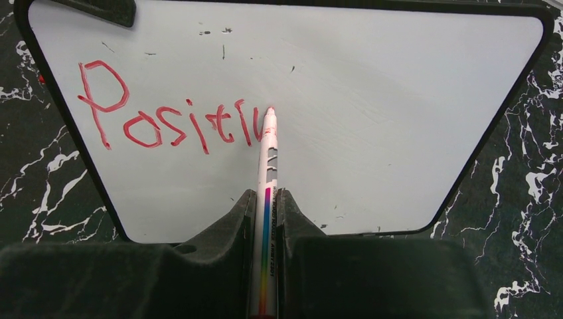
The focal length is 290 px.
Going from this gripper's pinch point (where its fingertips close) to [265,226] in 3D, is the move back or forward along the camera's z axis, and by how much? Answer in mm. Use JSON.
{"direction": "back", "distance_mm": 25}

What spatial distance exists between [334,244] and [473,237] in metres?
0.38

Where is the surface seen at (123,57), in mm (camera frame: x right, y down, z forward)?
(-88, -58, 159)

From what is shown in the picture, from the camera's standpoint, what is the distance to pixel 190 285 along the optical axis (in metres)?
0.05

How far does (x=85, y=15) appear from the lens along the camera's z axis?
0.14m

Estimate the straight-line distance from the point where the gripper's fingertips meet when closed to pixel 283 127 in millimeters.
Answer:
65

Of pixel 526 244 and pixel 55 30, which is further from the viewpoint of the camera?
pixel 526 244

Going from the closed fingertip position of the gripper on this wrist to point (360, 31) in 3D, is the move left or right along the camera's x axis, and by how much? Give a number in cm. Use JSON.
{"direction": "right", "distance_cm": 5.2}

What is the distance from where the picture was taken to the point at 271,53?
0.542ft

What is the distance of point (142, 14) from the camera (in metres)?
0.15

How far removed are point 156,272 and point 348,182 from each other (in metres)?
0.22

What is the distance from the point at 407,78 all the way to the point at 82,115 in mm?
206

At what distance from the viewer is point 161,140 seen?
19.5cm

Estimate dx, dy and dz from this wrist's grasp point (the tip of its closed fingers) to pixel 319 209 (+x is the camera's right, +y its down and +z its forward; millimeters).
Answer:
(41, 24, 108)

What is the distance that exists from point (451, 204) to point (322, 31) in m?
0.28

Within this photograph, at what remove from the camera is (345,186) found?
0.797ft

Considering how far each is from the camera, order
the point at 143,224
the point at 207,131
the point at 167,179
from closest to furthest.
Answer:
the point at 207,131
the point at 167,179
the point at 143,224

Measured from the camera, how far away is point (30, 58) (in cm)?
31.1

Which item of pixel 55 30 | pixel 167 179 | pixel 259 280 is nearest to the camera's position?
pixel 259 280

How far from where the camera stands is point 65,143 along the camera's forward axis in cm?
29.7

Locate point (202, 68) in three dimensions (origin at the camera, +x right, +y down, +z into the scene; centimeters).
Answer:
(-4.6, -5.5, 16.7)

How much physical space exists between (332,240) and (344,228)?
10.13 inches

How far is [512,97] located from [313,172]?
148 mm

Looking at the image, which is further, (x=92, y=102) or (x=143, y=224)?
(x=143, y=224)

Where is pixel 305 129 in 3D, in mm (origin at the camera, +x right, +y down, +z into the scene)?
(17, -23, 201)

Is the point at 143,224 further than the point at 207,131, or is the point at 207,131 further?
the point at 143,224

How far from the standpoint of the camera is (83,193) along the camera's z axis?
0.29 metres
